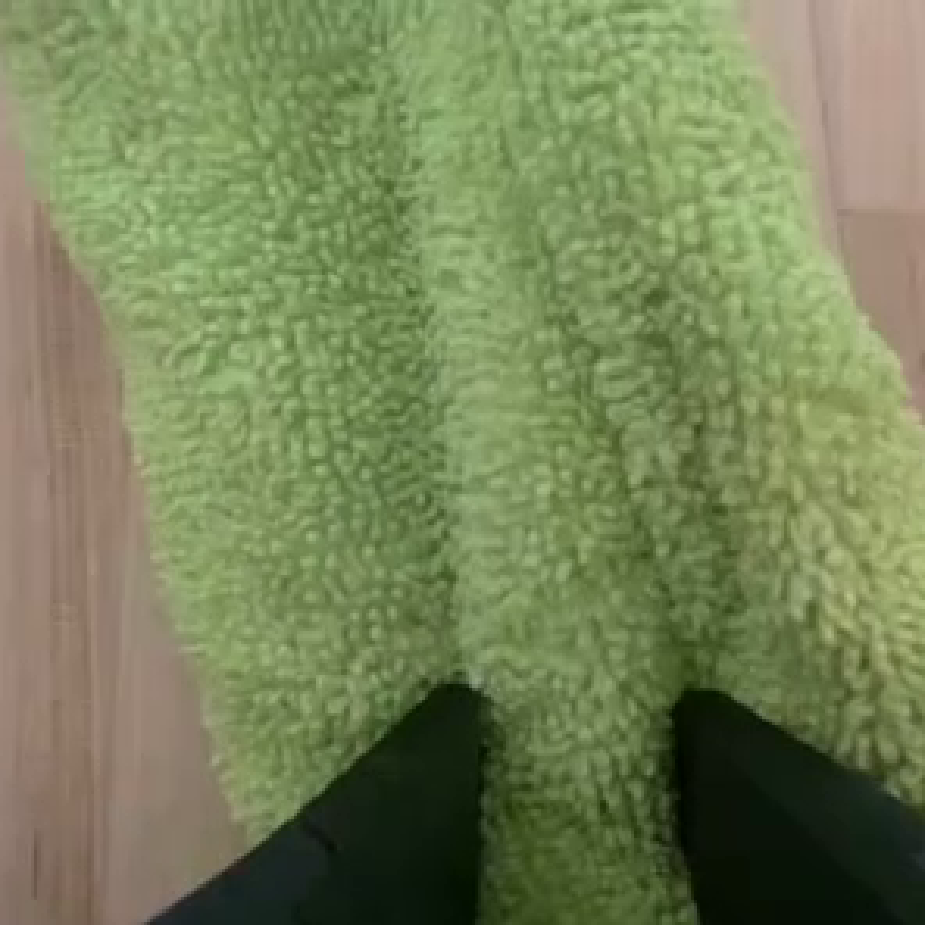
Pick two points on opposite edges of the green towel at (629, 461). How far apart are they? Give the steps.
Actual size ≈ 8.3 cm
Endpoints: (202, 688), (873, 332)
Apparent size = √((873 - 202)² + (688 - 332)²) = 760 px
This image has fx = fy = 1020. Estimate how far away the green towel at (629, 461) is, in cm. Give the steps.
Depth = focal length × actual size / apparent size = 1020 × 8.3 / 760 = 11.1 cm
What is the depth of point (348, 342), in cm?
11.8
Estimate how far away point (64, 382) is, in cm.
12.4
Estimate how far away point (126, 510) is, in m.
0.121
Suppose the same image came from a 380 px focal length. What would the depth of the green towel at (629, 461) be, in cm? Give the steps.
Depth = focal length × actual size / apparent size = 380 × 8.3 / 760 = 4.2 cm
